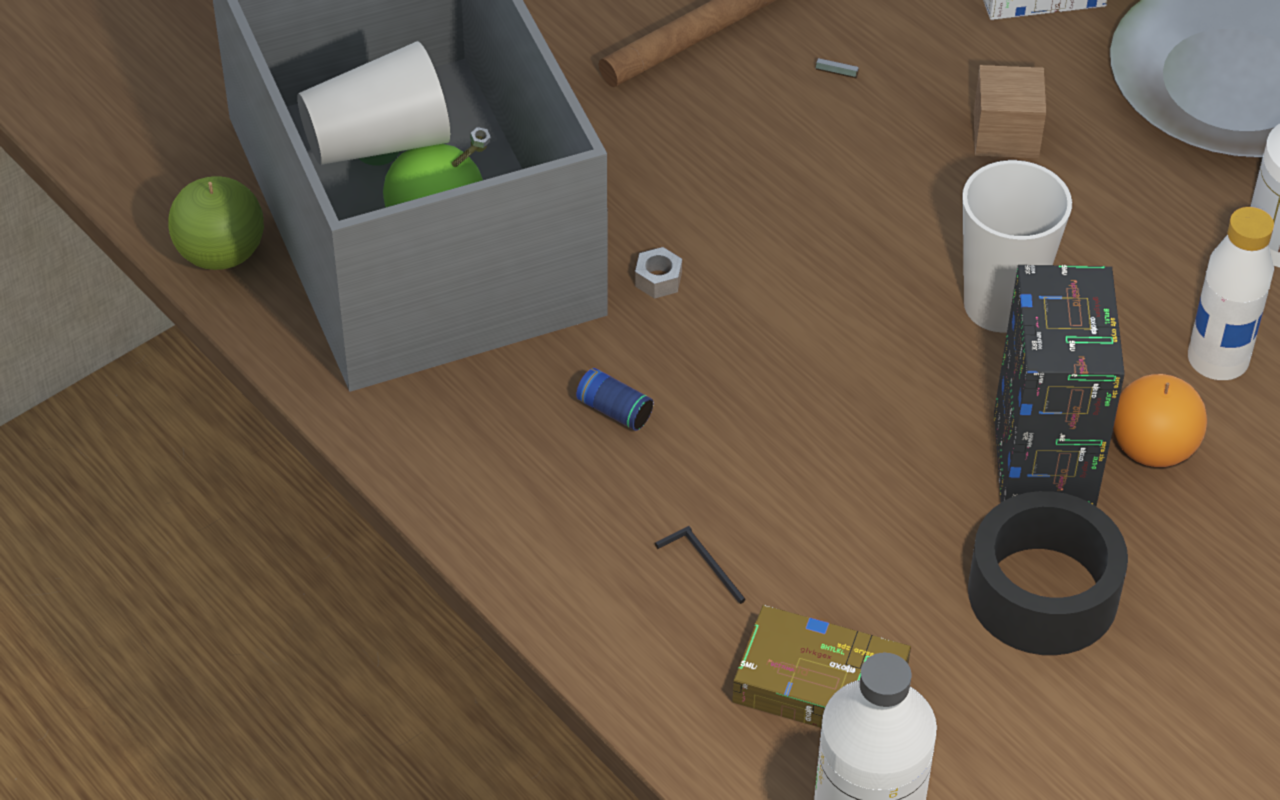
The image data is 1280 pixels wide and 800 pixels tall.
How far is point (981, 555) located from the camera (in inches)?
75.61

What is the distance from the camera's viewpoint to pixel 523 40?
2090mm

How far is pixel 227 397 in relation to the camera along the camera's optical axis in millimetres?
3024

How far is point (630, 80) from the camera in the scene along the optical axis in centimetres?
227.7

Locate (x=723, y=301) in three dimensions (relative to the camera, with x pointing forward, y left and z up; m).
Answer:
(2.128, -0.062, 0.073)

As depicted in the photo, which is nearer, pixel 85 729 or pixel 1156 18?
pixel 1156 18

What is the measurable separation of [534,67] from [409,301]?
20.1 centimetres

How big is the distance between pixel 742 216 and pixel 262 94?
1.247ft

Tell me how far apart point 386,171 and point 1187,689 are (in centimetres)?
73.3

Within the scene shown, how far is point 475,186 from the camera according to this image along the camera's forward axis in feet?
6.451

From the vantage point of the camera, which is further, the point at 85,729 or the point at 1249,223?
the point at 85,729

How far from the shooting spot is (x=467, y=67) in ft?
7.483

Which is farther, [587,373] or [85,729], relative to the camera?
[85,729]

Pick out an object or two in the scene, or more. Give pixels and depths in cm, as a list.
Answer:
- cube [1009,111]: 218.8 cm
- cup [1008,233]: 211.0 cm

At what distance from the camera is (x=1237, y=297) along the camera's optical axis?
2014mm

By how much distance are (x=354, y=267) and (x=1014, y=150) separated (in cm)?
55.5

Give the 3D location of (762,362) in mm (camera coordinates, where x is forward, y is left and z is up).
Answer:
(2090, -89, 27)

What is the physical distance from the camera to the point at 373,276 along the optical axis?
1988 millimetres
